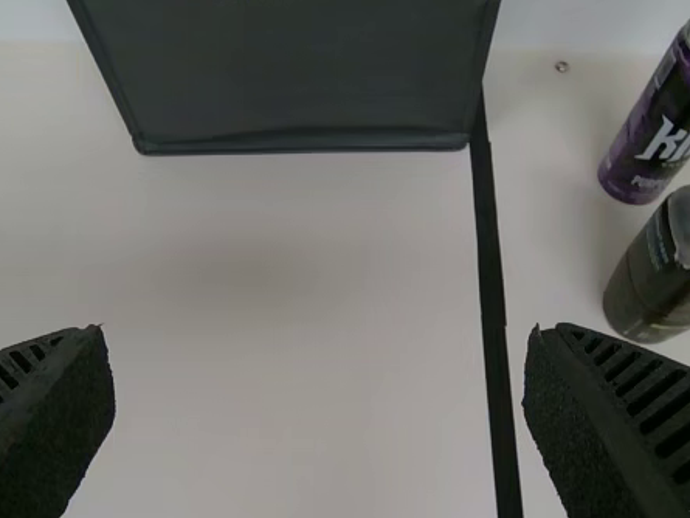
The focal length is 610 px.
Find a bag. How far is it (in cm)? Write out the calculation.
Location: (234, 41)
Endpoints: (87, 42), (489, 42)
Span in the image = 489 - 87 = 402 px
Actual span ≈ 28.3 cm
Distance = focal length * actual span / span in the image = 610 * 28.3 / 402 = 42.9 cm
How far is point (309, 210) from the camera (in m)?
0.511
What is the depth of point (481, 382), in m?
0.451
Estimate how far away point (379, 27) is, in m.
0.405
